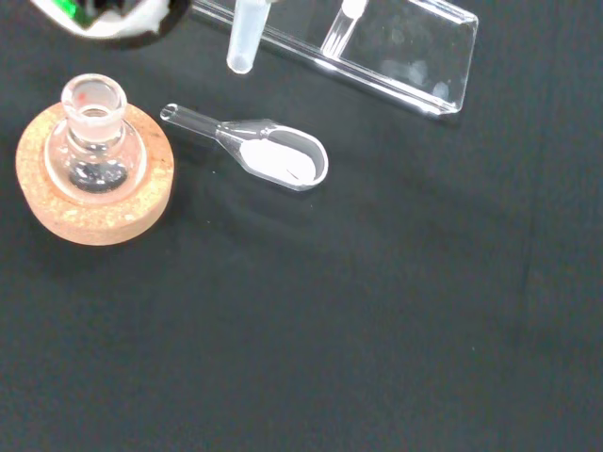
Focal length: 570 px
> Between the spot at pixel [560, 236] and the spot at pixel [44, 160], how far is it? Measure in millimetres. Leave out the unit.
346
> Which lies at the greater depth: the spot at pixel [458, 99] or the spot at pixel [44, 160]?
spot at pixel [458, 99]
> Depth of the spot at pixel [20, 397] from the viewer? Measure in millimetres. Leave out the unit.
288
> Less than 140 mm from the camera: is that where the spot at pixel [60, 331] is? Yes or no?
No.
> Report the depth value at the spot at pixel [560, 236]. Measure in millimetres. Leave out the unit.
423
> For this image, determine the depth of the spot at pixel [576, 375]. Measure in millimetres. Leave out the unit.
388
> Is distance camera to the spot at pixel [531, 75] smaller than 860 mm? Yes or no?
Yes.
